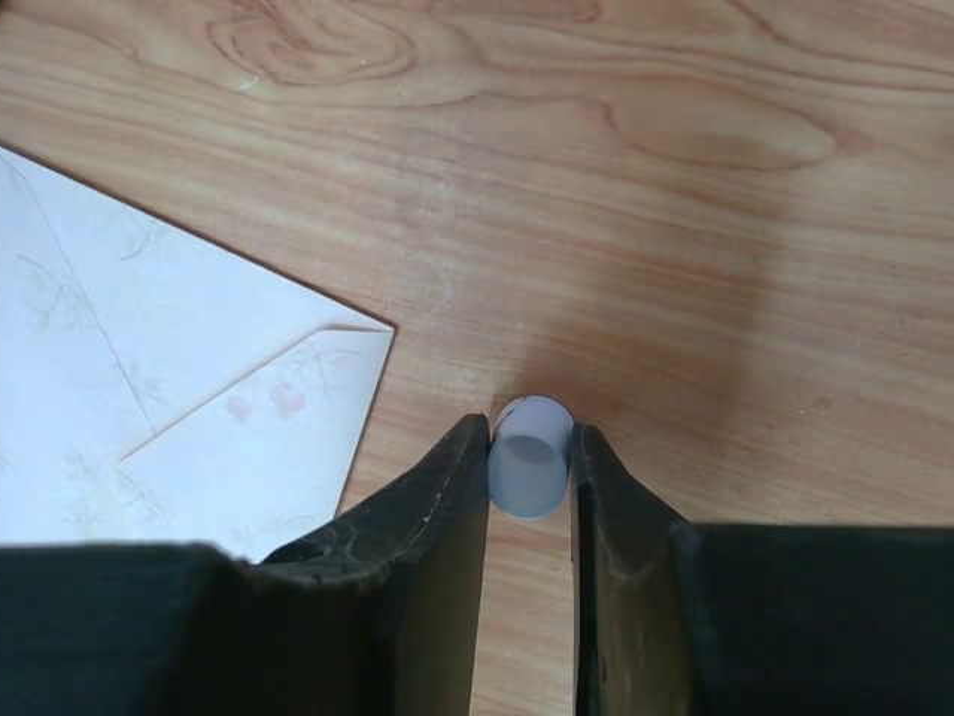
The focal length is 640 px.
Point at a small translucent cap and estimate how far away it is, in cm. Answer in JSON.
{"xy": [528, 461], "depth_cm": 13.8}
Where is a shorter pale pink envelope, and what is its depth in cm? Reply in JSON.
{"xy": [173, 373], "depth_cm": 16.8}
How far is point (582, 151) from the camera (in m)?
0.130
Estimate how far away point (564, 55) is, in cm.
12.4
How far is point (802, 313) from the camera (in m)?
0.134
